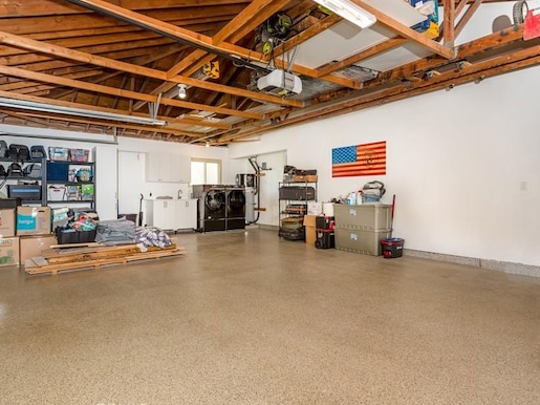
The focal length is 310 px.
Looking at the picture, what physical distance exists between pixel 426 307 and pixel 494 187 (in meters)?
2.85

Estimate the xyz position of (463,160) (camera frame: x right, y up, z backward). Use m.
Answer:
(3.17, 0.71, -5.38)

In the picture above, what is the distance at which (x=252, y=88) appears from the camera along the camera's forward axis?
198 inches

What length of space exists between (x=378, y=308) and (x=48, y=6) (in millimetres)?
4386

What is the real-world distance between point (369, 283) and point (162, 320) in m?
2.63

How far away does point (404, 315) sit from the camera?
3.12 meters

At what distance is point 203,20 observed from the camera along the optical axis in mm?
3421

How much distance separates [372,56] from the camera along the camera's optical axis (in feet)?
13.4

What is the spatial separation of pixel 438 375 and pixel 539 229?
148 inches

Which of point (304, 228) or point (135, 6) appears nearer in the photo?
point (135, 6)

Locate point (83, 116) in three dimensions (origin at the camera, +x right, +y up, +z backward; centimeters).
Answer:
(-425, 194, -675)

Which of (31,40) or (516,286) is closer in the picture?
(31,40)

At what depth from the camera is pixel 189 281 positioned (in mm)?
4069

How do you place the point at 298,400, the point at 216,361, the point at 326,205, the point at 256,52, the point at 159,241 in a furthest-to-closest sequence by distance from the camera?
the point at 326,205 > the point at 159,241 > the point at 256,52 > the point at 216,361 > the point at 298,400

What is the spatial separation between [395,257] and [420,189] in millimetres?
1339

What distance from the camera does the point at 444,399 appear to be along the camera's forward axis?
1.88 metres

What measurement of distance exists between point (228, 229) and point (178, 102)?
4.65 meters

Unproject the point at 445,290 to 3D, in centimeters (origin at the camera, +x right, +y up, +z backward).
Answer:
(209, -105, -396)

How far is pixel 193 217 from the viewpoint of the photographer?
9.20 m

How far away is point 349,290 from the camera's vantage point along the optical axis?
3868mm

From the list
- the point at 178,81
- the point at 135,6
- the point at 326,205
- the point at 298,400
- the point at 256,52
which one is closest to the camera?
the point at 298,400

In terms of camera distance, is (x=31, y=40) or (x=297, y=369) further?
(x=31, y=40)

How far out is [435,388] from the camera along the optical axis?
1971 mm
